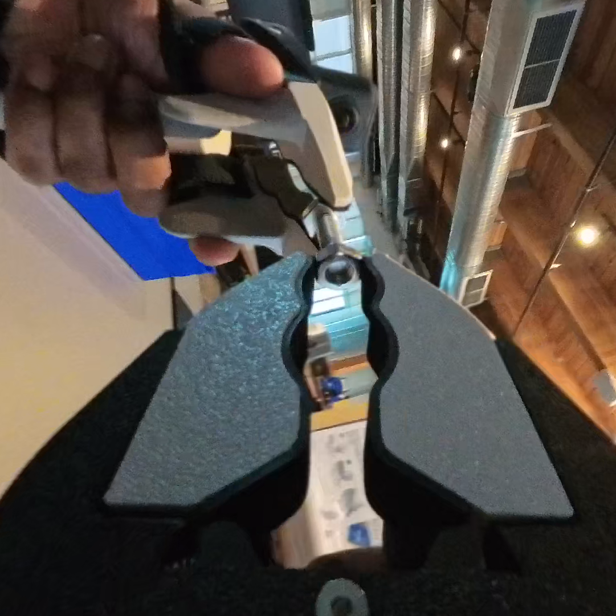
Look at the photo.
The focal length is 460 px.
1. Where along the depth axis is the surface at 143,439, counting from the camera? Measure in centimetres.
Maybe 7.4 cm.
2. Guess how far the surface at 288,504 is from the lens. Measure in centimetres.
Its depth is about 7.7 cm.
3. Distance of the surface at 3,244 from the lens? Measure in centimetres.
Maybe 39.1 cm.
4. Estimate depth: the surface at 77,136. Measure in centimetres.
Close to 17.7 cm.
5. Who's farther from the camera here, the surface at 417,293 or the surface at 321,559?
The surface at 321,559, by depth.
